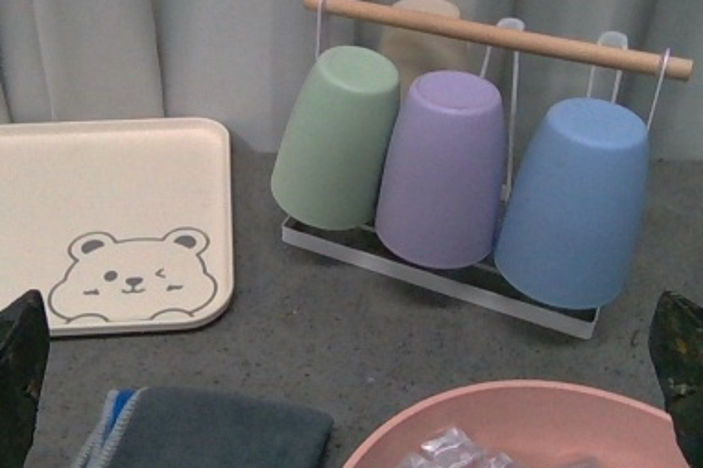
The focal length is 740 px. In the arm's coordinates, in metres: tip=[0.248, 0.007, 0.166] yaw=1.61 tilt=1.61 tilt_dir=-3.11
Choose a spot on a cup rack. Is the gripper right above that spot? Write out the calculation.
Cup rack: at (499, 35)
Where the gripper would land: below the image
Gap right in the image ~ 0.136 m
Gap up in the image ~ 0.384 m
Image right, in the arm's axes = (cos(yaw), sin(yaw)) = (cos(1.61), sin(1.61)) = (-0.039, 0.999)
Image up, in the arm's axes = (-sin(yaw), cos(yaw)) = (-0.999, -0.039)
Move = gap right * image right + gap up * image up = 0.136 * (-0.039, 0.999) + 0.384 * (-0.999, -0.039) = (-0.389, 0.121) m
Target = tip + move = (0.248, 0.007) + (-0.389, 0.121) = (-0.141, 0.128) m
Length of the move = sqrt((-0.389)**2 + 0.121**2) = 0.407 m
Lined up (within 0.02 m)? 0.407 >= 0.02, so no
